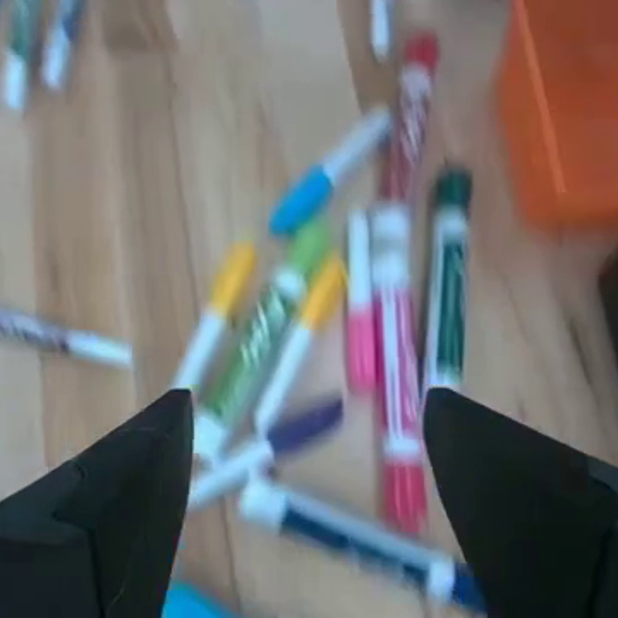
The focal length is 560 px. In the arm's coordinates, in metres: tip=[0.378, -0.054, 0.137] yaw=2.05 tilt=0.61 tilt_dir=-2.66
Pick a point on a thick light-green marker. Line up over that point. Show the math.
Thick light-green marker: pixel (225, 404)
Going straight down, the gripper lands at: (279, 433)
Offset right in the image ≈ -0.024 m
Offset up in the image ≈ 0.012 m
Image right, in the arm's axes = (cos(yaw), sin(yaw)) = (cos(2.05), sin(2.05)) = (-0.461, 0.887)
Image up, in the arm's axes = (-sin(yaw), cos(yaw)) = (-0.887, -0.461)
Move = offset right · image right + offset up · image up = -0.024 · (-0.461, 0.887) + 0.012 · (-0.887, -0.461) = (0.000, -0.027) m
Target = tip + move = (0.378, -0.054) + (0.000, -0.027) = (0.378, -0.081) m
Distance to move = √(0.000² + (-0.027)²) = 0.027 m
Lined up to begin with (within 0.02 m)? 0.027 ≥ 0.02, so no
